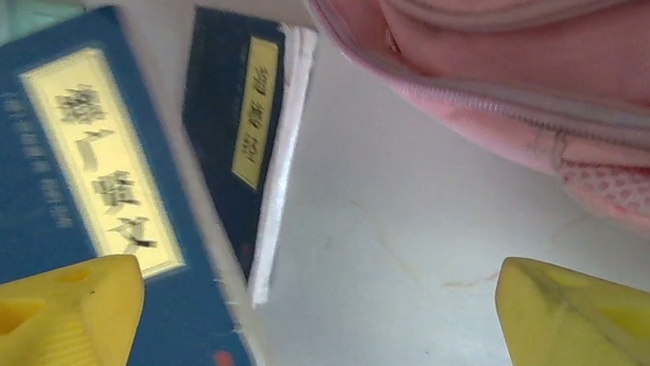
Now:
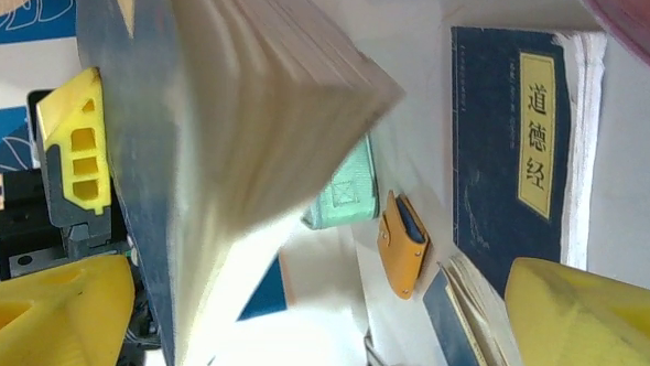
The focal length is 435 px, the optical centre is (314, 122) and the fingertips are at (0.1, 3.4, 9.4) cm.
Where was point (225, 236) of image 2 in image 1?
out of view
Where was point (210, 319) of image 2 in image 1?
out of view
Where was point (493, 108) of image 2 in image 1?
[222, 87]
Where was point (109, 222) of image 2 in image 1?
out of view
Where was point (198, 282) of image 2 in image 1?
out of view
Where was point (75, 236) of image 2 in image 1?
out of view
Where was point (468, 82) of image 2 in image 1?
[204, 61]
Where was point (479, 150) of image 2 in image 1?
[205, 127]
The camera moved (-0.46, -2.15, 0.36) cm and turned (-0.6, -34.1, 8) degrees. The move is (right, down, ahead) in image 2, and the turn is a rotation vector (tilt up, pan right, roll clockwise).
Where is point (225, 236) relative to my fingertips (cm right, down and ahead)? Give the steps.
In image 1: out of view, so can't triangulate
Depth: about 8.9 cm
Right of the camera = (x - centre x) * depth / focal length = (225 - 314) * 8.9 / 435 = -1.8 cm
Down from the camera = (y - centre y) * depth / focal length = (236 - 122) * 8.9 / 435 = 2.3 cm
Offset = (right, down, depth) - fingertips = (-1.8, 2.3, 8.9) - (0.1, 3.4, 9.4) = (-1.9, -1.1, -0.5) cm
Between the fingers? maybe
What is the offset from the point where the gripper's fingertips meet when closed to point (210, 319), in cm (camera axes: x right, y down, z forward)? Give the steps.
In image 1: out of view, so can't triangulate
Depth: about 11.3 cm
Right of the camera = (x - centre x) * depth / focal length = (210 - 314) * 11.3 / 435 = -2.7 cm
Down from the camera = (y - centre y) * depth / focal length = (319 - 122) * 11.3 / 435 = 5.1 cm
Offset = (right, down, depth) - fingertips = (-2.7, 5.1, 11.3) - (0.1, 3.4, 9.4) = (-2.8, 1.7, 1.9) cm
Between the fingers? no
